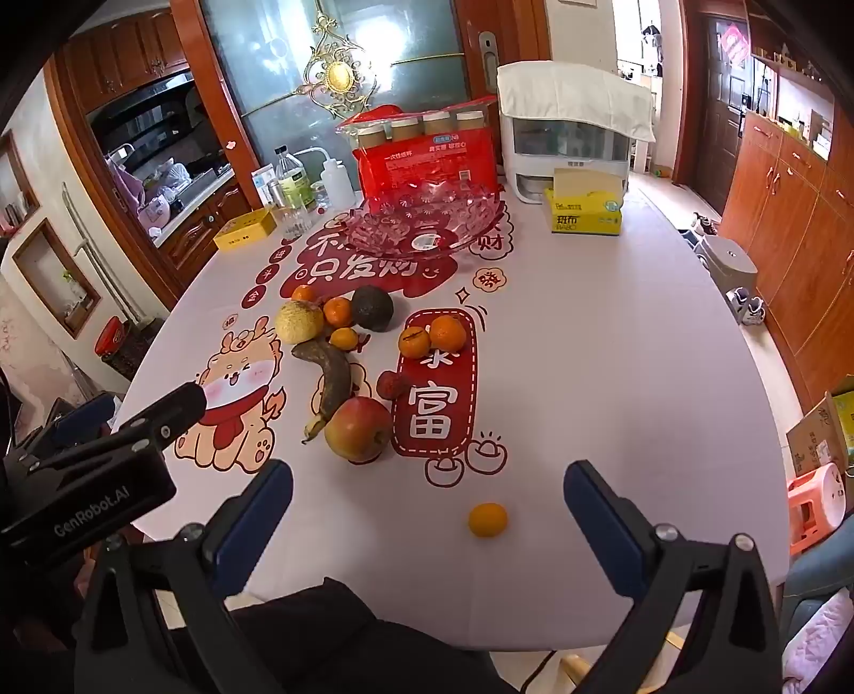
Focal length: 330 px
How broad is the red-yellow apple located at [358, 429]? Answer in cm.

5.9

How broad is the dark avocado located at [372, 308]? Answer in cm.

5.9

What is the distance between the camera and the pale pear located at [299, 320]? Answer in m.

0.399

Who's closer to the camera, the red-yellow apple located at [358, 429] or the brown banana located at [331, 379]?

red-yellow apple

